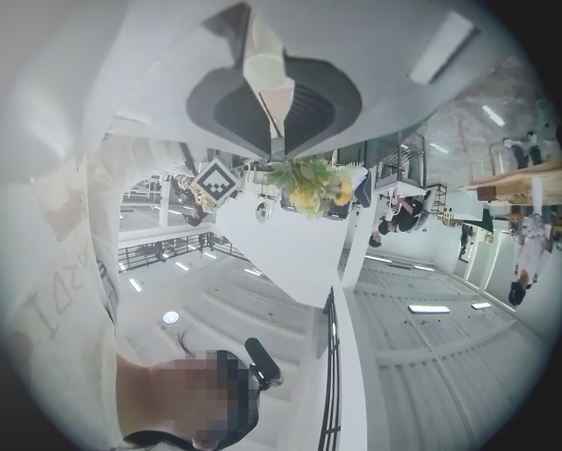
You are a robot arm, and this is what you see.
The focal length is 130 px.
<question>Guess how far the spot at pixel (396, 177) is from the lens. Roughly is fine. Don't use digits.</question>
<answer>one hundred twenty-three centimetres</answer>
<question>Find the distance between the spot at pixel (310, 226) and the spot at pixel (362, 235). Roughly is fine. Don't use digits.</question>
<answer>one hundred thirty-five centimetres</answer>
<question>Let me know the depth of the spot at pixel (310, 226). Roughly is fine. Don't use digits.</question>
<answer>three hundred thirty-one centimetres</answer>
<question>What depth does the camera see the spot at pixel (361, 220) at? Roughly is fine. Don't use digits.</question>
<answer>two hundred eighteen centimetres</answer>
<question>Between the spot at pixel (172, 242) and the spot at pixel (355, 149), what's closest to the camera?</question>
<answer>the spot at pixel (355, 149)</answer>
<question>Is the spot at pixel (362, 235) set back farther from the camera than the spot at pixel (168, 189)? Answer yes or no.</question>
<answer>no</answer>
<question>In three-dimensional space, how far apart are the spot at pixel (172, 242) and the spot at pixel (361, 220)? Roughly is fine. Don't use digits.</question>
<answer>six hundred seventy-four centimetres</answer>
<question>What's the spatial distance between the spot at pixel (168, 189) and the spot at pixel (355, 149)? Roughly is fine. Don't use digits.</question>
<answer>five hundred thirty-three centimetres</answer>
